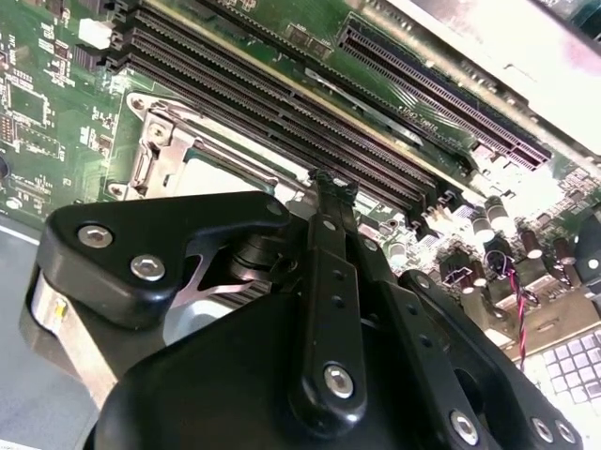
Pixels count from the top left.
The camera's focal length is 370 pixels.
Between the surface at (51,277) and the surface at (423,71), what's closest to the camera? surface at (51,277)
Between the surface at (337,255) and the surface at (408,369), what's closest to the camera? surface at (408,369)
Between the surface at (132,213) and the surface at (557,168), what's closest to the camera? surface at (132,213)
